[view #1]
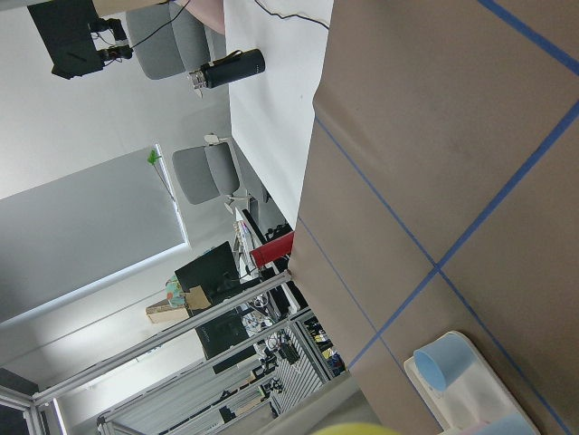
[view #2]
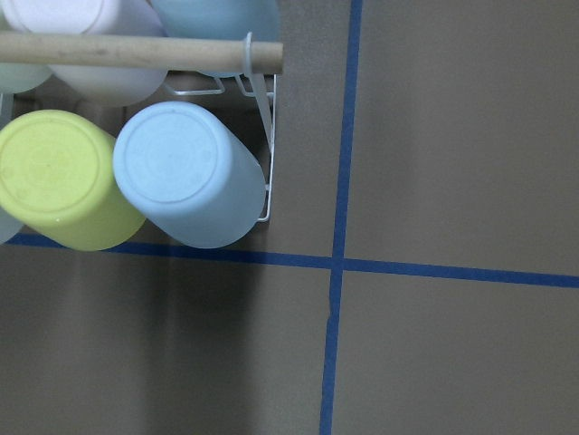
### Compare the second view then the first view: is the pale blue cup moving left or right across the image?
right

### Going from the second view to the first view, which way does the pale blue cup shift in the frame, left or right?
right

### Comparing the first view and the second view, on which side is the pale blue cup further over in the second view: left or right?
left

